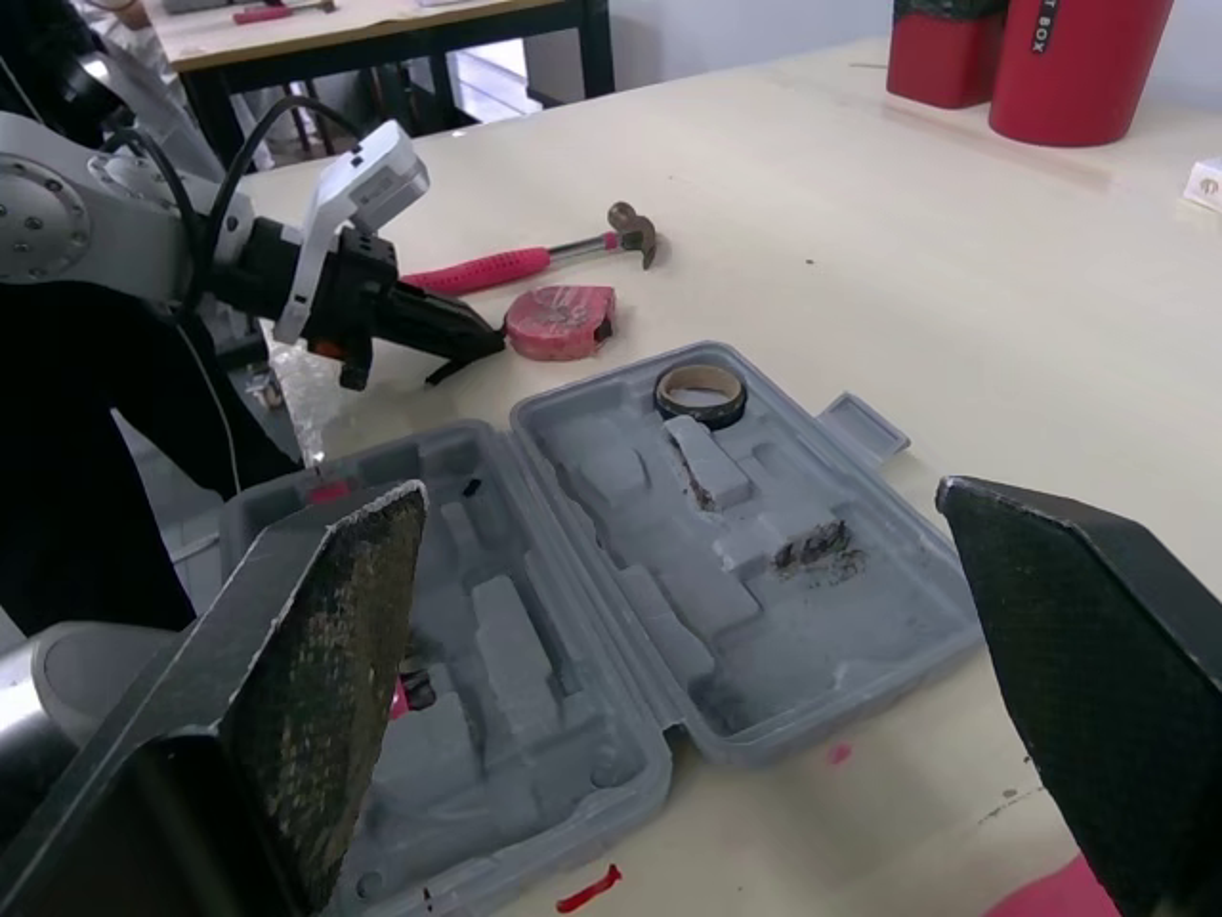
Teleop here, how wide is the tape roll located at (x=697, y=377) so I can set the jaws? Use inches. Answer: About 1.7 inches.
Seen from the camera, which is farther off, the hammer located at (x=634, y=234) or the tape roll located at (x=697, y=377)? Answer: The hammer.
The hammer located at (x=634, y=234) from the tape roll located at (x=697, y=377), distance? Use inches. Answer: About 6.8 inches.
